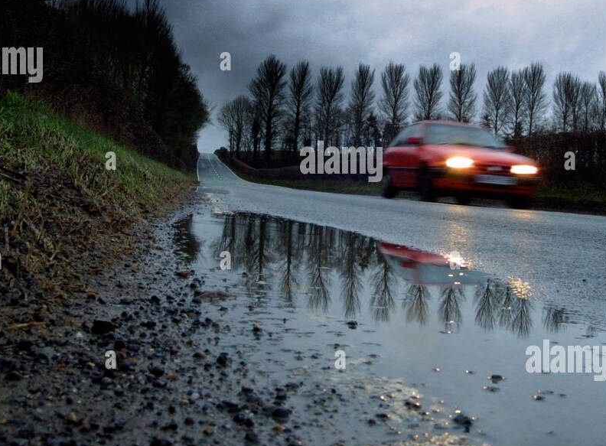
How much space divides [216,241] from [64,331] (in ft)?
12.4

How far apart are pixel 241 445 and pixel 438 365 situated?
100cm

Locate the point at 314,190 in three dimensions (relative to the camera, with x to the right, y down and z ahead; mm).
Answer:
(679, -1930, 32351)

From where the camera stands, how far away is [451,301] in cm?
343

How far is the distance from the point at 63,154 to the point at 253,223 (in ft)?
9.95

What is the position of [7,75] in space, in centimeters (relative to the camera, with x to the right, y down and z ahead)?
(-437, -220, 852)

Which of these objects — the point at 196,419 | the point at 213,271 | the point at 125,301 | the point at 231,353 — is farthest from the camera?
the point at 213,271

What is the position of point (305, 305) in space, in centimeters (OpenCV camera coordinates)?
(2, 48, 333)

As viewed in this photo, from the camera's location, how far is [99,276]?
3.49 metres

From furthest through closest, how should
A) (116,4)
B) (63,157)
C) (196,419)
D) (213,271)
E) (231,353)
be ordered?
1. (116,4)
2. (63,157)
3. (213,271)
4. (231,353)
5. (196,419)

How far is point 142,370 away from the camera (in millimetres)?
2090

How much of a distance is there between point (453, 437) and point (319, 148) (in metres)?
58.4

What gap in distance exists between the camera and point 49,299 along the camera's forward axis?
8.90 feet

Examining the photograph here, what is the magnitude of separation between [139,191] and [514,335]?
26.6ft

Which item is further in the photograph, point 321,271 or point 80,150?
point 80,150

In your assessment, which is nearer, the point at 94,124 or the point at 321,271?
the point at 321,271

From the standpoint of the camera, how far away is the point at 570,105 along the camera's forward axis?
169 feet

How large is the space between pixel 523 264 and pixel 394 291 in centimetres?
184

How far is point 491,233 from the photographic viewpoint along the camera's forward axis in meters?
7.34

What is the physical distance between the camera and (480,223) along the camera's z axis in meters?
8.72

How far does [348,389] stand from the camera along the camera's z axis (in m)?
2.02

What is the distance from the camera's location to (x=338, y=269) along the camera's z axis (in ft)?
15.1
